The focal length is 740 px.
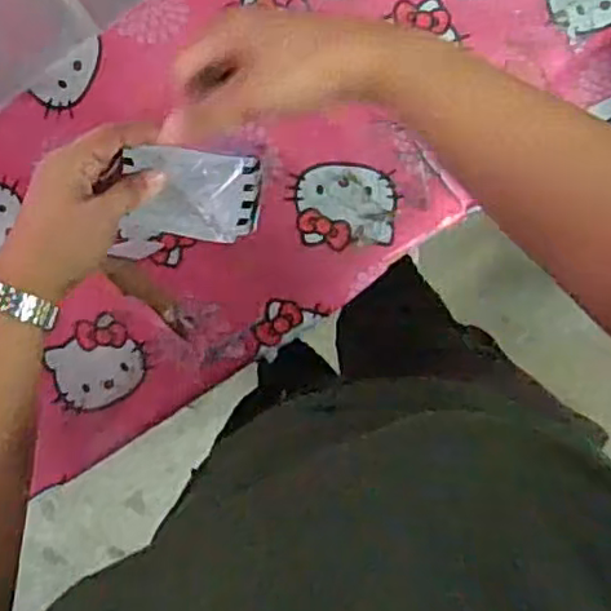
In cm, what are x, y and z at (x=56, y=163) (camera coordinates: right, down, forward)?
(-15.4, -8.8, 43.9)

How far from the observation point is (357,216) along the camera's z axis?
0.619 meters

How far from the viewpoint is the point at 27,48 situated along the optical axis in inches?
22.50

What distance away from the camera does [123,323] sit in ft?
2.079

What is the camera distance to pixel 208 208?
0.480m

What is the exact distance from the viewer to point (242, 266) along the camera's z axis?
0.626m

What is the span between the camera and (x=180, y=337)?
63.7 cm

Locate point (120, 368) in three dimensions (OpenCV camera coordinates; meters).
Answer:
(-0.158, 0.049, 0.644)

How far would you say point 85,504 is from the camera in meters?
1.426

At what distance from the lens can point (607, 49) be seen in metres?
0.589

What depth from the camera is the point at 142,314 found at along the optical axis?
0.632 metres

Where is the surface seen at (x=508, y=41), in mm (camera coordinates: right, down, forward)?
(165, -216, 590)
